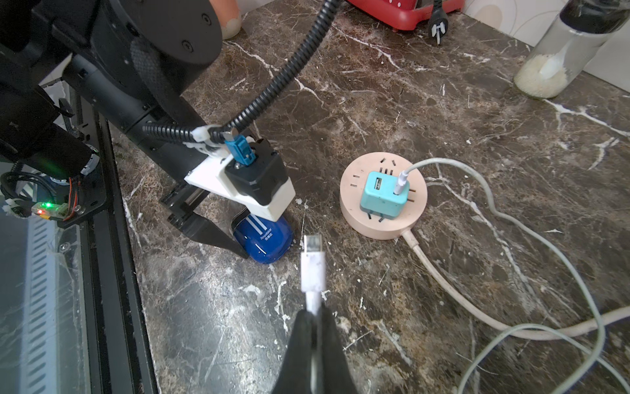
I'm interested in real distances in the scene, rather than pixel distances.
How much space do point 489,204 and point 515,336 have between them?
0.128 meters

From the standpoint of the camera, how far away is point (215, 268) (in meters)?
0.270

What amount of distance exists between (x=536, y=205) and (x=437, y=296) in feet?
0.546

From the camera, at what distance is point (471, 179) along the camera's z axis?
0.288m

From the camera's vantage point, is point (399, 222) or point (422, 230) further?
point (422, 230)

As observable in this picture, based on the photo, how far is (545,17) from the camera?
39.0 cm

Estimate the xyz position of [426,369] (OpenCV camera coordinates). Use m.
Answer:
(0.106, 0.152, 0.206)

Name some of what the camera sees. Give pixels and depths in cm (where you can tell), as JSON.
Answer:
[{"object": "counter", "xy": [443, 102], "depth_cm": 35.1}, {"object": "cable plug", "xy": [311, 262]}, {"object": "teal adapter", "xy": [383, 195], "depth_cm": 20.8}, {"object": "round power strip", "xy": [355, 211], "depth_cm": 25.3}, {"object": "electric shaver", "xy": [264, 241], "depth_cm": 24.5}]

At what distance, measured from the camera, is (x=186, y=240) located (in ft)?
0.952

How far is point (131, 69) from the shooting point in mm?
132

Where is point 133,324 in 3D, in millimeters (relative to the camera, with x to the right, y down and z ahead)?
(-207, 137, 252)

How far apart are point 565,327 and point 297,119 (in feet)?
1.278

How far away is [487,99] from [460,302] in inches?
11.76

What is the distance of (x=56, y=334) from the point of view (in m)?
0.253

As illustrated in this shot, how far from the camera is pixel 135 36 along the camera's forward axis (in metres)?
0.115

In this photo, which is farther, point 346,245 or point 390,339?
point 346,245

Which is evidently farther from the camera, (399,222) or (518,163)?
(518,163)

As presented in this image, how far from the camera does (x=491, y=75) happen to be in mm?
367
